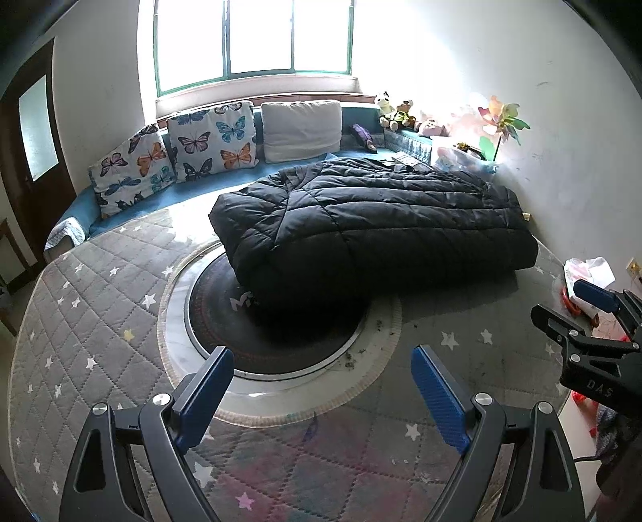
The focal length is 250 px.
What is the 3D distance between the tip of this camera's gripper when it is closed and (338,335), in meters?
0.184

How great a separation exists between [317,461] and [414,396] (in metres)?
0.129

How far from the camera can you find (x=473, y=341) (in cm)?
29.4

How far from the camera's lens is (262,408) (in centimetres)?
23.8

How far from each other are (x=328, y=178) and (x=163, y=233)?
14.83 inches

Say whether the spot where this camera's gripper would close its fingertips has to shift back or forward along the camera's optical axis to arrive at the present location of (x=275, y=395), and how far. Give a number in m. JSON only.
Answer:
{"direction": "forward", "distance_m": 0.120}

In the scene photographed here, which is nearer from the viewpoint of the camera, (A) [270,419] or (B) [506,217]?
(A) [270,419]

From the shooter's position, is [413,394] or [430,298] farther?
[430,298]

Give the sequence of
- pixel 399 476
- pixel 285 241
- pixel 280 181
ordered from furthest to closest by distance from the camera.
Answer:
1. pixel 280 181
2. pixel 285 241
3. pixel 399 476

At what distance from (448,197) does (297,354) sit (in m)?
0.352

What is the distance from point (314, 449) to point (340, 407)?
0.182 ft

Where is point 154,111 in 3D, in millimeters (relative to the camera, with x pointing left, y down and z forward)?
(1478, -1471, 1444)

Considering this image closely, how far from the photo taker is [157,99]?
1375mm

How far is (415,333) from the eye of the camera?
307 millimetres

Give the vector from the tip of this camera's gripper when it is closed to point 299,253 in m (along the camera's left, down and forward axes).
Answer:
(0.025, -0.063, 0.149)

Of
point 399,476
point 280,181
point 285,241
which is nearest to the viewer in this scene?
point 399,476

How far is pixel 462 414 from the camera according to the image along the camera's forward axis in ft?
0.207

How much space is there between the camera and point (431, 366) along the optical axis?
0.302ft

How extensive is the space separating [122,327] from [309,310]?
30.0cm

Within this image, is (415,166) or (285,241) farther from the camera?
(415,166)

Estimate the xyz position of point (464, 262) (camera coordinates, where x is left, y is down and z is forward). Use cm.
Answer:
(-21.1, -2.2, 32.2)

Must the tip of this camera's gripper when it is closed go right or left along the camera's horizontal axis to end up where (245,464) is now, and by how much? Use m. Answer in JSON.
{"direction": "left", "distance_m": 0.077}

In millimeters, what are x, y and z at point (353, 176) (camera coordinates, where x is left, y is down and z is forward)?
(-57, -177, 406)

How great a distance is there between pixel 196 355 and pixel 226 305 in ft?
0.292

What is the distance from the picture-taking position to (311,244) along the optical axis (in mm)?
284

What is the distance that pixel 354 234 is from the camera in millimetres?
292

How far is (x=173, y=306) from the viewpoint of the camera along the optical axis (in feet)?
1.080
